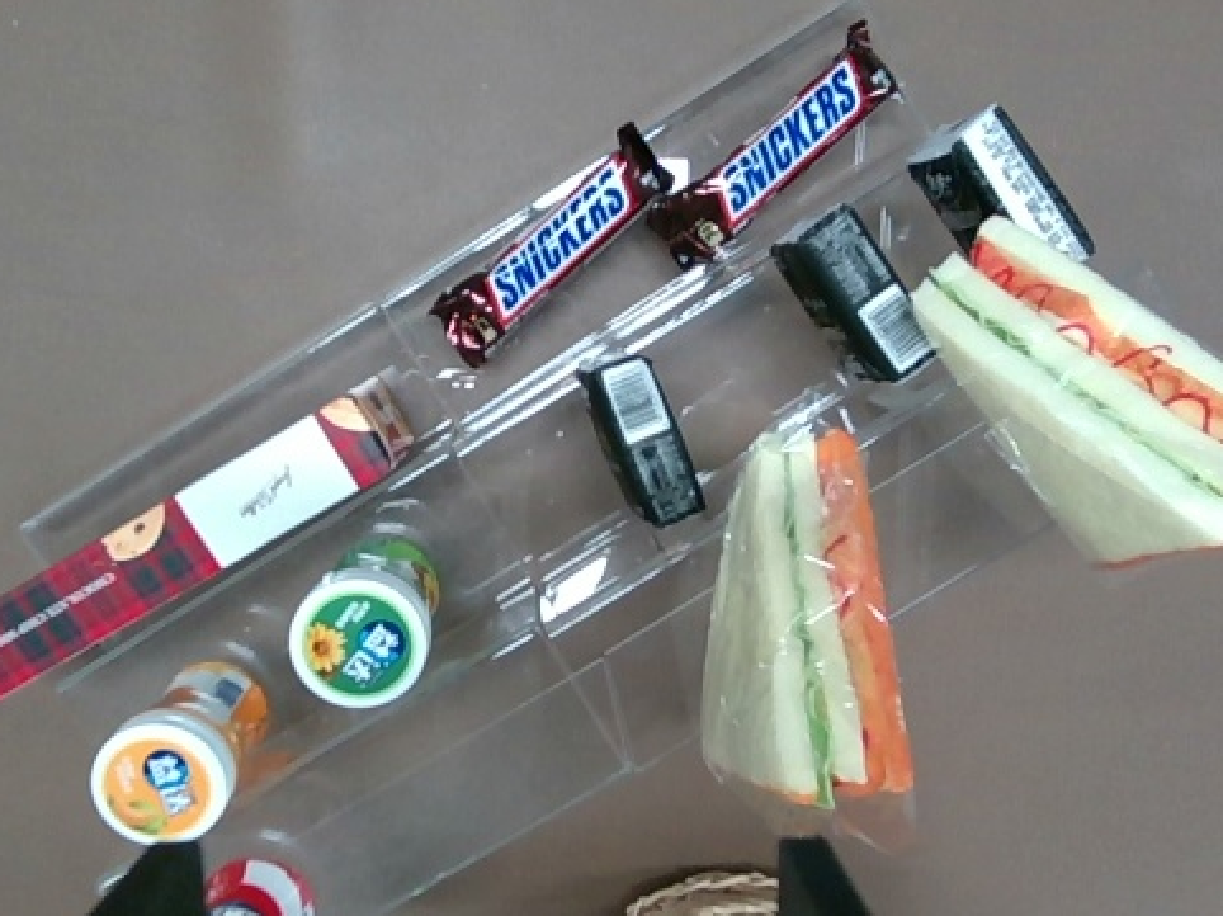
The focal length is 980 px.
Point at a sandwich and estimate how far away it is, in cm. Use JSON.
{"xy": [1150, 447], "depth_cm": 32.0}
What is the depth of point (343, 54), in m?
0.509
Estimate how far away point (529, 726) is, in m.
0.571
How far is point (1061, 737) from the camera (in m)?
0.588
